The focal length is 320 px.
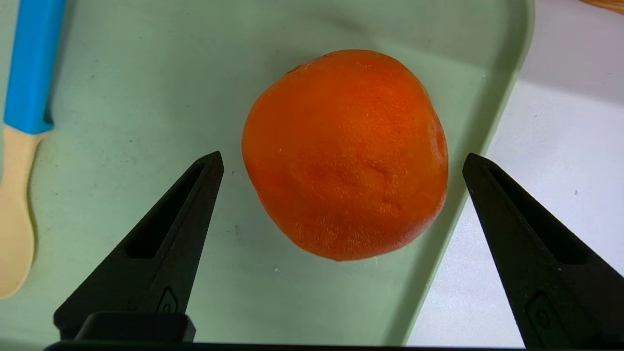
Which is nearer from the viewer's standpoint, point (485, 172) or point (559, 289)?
point (559, 289)

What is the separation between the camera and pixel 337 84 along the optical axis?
3.64 inches

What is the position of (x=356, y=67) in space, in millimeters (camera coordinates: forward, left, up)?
(95, -12, 33)

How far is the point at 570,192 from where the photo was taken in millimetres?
170

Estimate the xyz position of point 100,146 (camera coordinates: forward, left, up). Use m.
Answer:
(0.159, 0.109, 0.016)

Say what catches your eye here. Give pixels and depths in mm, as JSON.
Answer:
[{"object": "round orange fruit", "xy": [344, 155], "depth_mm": 94}]

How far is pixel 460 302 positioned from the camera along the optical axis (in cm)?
19.0

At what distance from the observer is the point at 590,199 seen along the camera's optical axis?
0.563 ft

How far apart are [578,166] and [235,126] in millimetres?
180

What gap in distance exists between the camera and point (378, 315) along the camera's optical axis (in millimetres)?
190

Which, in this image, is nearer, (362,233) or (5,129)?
(362,233)

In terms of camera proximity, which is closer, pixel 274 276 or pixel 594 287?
pixel 594 287

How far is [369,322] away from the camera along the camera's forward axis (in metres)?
0.192

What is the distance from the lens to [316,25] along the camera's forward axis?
14.3 centimetres

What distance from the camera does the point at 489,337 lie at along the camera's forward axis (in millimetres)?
198

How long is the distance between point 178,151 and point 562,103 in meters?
0.194

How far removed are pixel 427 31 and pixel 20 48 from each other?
17.4 cm

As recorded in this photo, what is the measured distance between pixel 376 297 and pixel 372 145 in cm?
12.5
